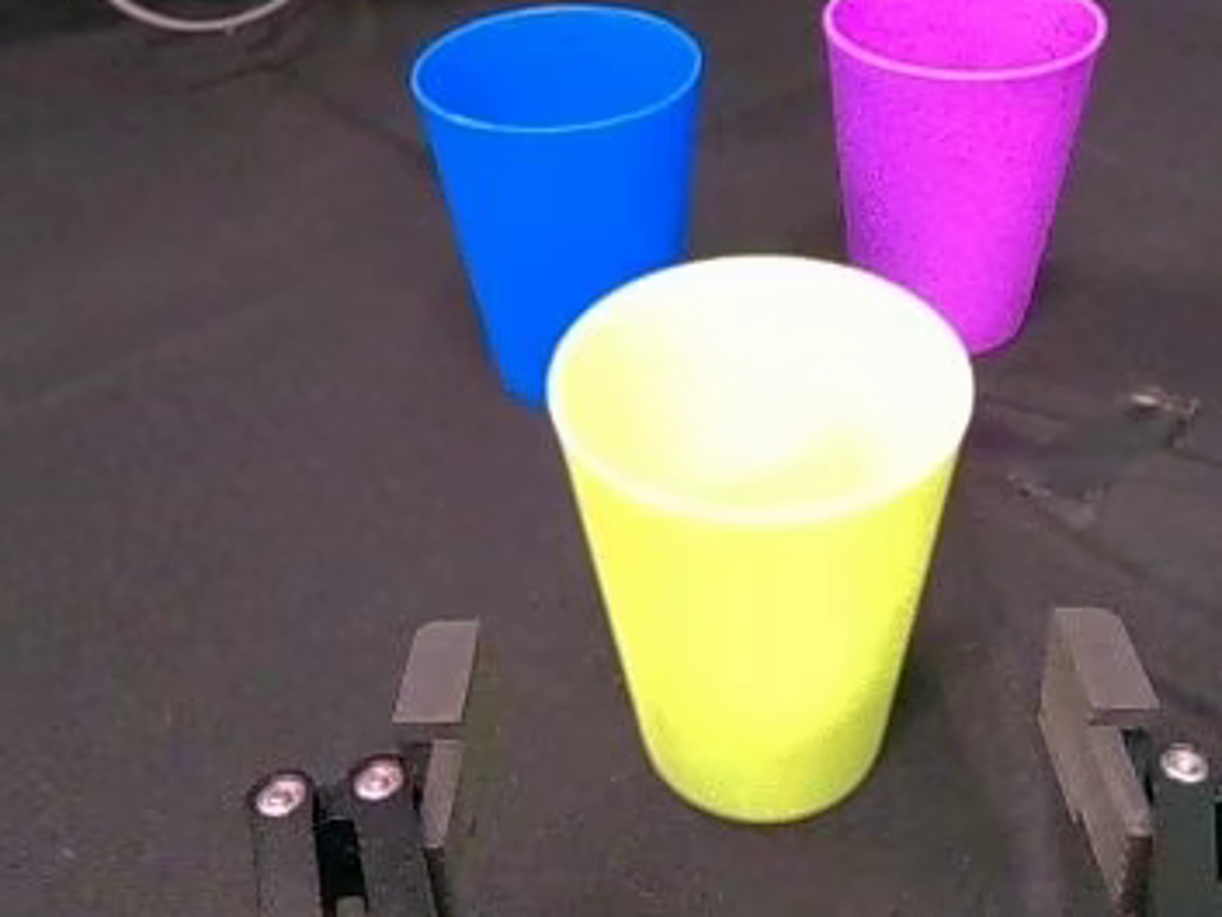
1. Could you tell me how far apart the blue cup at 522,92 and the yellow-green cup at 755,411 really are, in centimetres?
roughly 12.6 centimetres
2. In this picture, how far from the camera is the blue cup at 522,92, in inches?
I'd say 13.0 inches.
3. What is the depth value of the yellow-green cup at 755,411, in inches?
About 9.3 inches from the camera.
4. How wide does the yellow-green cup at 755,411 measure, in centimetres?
Around 5.3 centimetres, I'd say.
